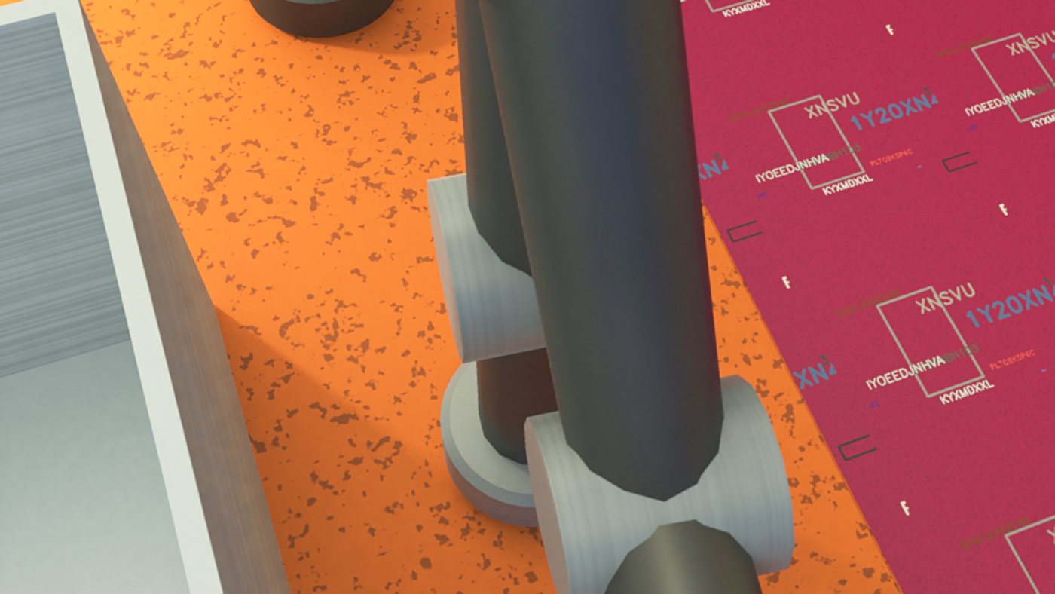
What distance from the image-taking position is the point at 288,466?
1.861 ft

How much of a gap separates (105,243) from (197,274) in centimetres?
4.7

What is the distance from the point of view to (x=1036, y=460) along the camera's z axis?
1239 millimetres

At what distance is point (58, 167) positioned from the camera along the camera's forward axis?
0.469m

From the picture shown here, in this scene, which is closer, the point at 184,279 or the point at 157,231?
the point at 157,231

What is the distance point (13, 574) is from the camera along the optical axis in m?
0.540

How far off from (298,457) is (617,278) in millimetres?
293

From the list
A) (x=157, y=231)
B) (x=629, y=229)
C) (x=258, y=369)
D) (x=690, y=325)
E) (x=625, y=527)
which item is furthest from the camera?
(x=258, y=369)

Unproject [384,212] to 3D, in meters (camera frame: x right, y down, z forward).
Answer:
(-0.070, -0.041, 0.628)

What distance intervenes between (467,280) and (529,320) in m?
0.025

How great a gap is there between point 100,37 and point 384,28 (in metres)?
0.149

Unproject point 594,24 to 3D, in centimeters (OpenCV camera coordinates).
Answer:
(1.5, -5.9, 27.8)

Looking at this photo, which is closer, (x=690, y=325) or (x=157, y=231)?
(x=690, y=325)

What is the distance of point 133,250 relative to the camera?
1.197 ft

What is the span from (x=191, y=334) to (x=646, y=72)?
0.736 ft

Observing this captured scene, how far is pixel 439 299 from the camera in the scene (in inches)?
23.89

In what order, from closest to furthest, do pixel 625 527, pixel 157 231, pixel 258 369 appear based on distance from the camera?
pixel 625 527
pixel 157 231
pixel 258 369

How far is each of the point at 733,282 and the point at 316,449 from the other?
0.211 meters

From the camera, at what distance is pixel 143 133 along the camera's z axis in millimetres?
647

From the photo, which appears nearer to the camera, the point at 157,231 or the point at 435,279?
the point at 157,231

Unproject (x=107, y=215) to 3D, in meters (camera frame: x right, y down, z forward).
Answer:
(-0.121, -0.024, 0.370)

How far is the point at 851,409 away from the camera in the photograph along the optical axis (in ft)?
4.135

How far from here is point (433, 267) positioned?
24.19 inches
